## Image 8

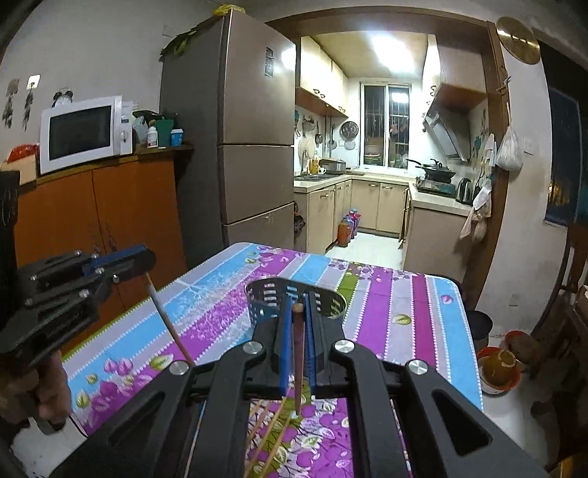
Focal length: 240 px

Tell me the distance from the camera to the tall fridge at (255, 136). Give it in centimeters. 103.1
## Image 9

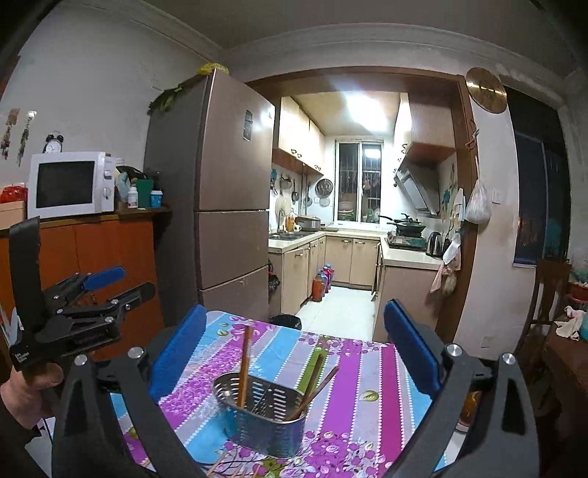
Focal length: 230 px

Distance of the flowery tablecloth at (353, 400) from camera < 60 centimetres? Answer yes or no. yes
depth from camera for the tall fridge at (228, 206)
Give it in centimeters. 103.1
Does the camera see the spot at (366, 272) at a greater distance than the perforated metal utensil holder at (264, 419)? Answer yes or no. yes
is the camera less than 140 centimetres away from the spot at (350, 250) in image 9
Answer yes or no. no
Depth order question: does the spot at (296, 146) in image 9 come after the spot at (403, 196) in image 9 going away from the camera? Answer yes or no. no
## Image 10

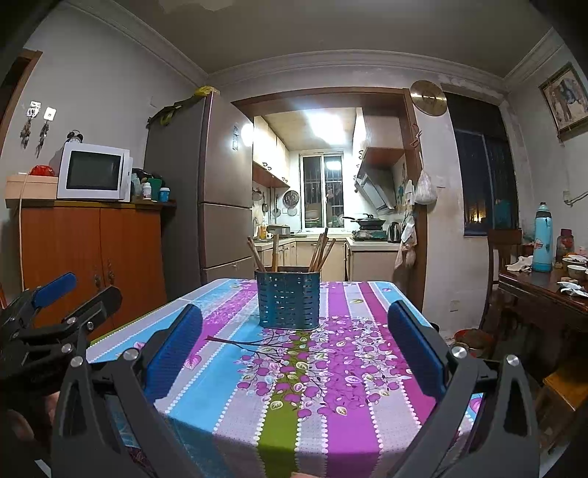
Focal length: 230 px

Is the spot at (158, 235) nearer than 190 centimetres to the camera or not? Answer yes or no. yes
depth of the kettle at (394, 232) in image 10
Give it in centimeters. 207.5
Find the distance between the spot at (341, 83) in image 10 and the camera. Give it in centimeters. 152.3
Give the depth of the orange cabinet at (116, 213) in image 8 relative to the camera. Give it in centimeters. 73.9
